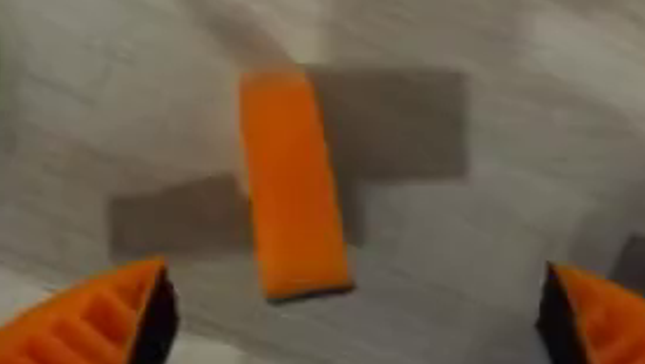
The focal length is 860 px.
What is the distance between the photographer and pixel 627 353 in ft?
0.445

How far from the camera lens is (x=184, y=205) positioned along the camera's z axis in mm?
227

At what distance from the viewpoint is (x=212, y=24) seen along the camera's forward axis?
0.717 ft

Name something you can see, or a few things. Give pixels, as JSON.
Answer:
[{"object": "small orange block", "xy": [294, 182]}]

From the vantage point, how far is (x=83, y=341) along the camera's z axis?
0.570ft

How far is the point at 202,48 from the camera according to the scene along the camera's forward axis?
0.220m
